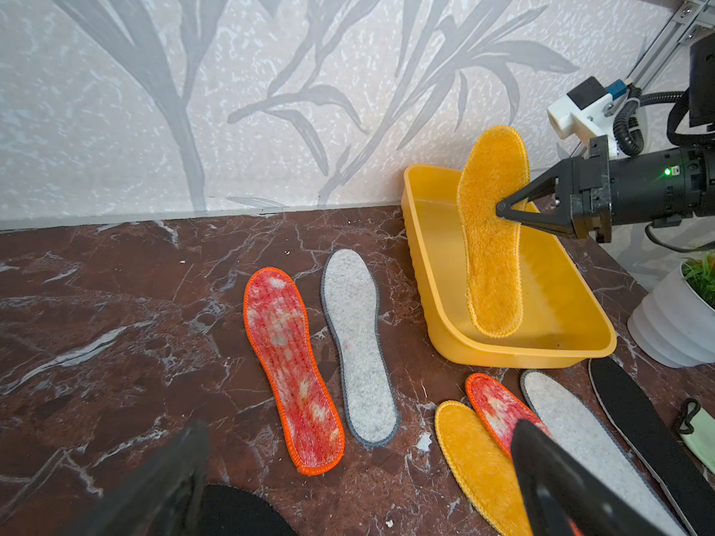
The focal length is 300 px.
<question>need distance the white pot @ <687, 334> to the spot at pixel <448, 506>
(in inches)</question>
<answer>16.2</answer>
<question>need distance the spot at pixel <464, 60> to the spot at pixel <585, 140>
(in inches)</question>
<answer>9.9</answer>
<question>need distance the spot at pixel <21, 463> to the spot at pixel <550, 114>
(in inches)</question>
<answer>22.7</answer>
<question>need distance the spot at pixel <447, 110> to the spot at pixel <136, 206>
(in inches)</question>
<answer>20.5</answer>
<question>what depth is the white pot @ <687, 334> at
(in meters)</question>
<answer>0.410</answer>
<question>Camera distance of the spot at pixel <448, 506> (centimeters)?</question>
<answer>29.1</answer>
